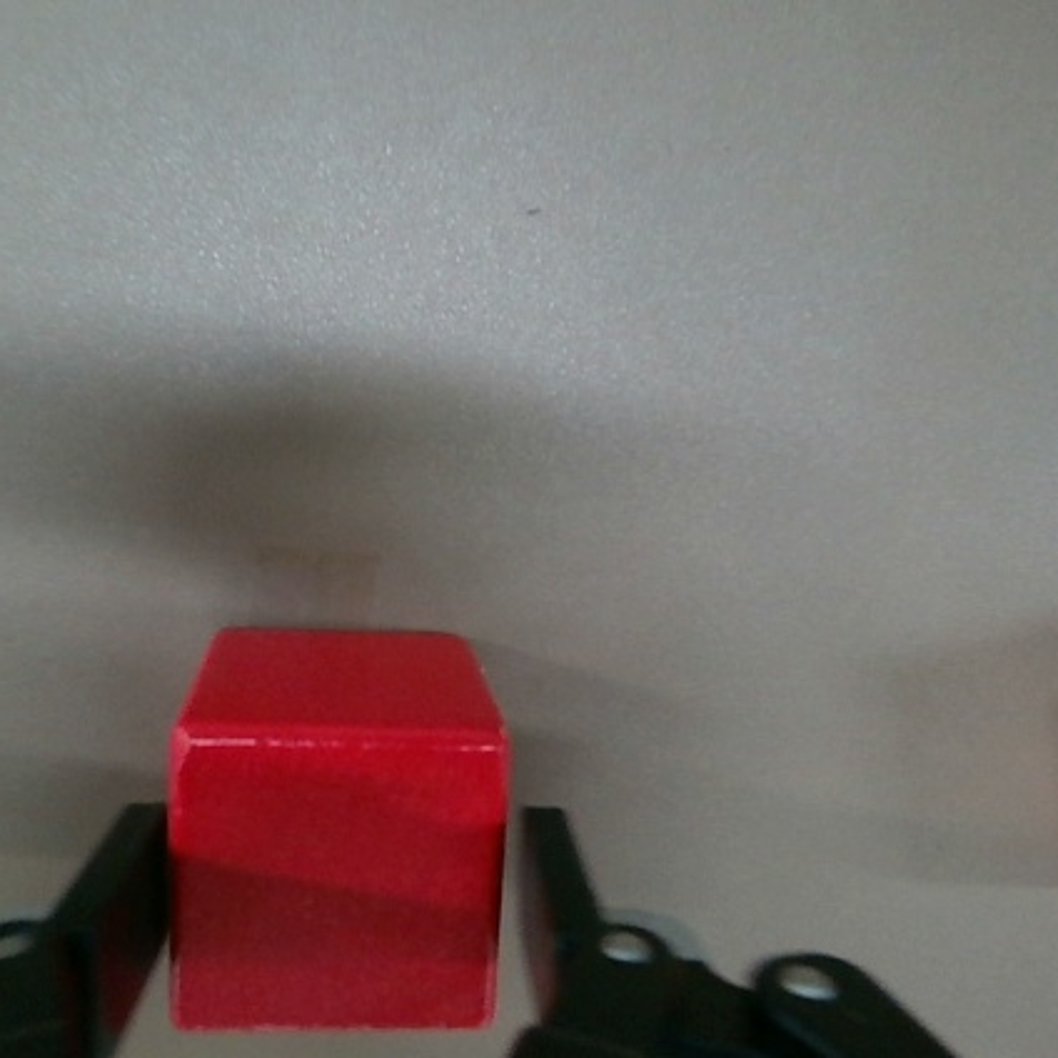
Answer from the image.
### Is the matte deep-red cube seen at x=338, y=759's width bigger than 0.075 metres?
No.

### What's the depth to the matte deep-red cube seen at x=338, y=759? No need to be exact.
0.14 metres.

